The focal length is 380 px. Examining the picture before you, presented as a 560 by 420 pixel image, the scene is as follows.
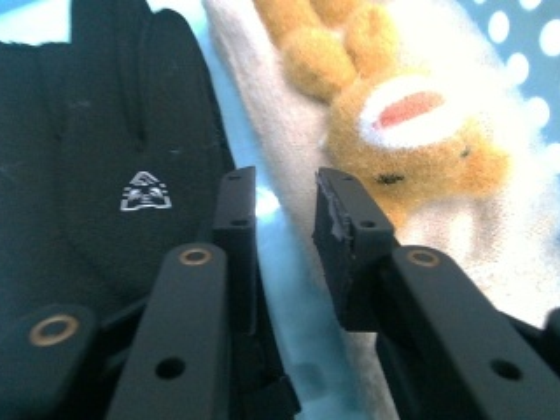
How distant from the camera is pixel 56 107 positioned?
0.12 m

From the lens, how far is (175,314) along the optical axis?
0.198 feet

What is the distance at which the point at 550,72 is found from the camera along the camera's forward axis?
0.11 meters

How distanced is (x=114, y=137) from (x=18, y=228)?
0.138 feet

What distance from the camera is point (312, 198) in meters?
0.11

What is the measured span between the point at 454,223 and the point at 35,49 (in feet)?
0.49

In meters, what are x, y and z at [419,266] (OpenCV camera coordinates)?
(0.026, 0.011, 0.072)

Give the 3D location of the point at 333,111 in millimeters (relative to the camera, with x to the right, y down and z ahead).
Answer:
(15, -27, 106)

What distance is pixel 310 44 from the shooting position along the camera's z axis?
11.9cm

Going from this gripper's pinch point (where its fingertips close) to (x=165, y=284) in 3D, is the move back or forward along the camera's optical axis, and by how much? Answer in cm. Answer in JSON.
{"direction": "back", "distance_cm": 4.1}

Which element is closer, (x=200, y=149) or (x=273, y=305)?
(x=200, y=149)

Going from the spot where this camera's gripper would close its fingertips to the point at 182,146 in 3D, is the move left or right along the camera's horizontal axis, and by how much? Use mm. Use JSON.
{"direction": "left", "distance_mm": 32}

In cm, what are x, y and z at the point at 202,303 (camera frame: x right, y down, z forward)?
(-1.3, 1.6, 6.3)

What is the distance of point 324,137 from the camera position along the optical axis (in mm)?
113

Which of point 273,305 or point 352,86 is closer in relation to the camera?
point 352,86

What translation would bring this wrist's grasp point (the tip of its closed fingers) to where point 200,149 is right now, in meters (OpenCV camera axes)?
(-0.026, -0.016, 0.018)

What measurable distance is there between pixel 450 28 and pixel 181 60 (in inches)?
3.54

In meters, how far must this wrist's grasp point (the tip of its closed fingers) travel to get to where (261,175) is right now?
0.05

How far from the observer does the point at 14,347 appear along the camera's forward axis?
5.5cm

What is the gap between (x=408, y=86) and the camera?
0.09m

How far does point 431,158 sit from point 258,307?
0.265 ft

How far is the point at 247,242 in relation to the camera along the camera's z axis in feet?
0.27

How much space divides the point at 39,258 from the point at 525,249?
5.58 inches

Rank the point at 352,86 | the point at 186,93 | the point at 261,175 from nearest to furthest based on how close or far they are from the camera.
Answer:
the point at 352,86
the point at 186,93
the point at 261,175

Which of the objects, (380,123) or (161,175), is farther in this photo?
(161,175)

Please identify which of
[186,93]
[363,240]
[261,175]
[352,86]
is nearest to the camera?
[363,240]

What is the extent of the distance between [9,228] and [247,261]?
8.8 centimetres
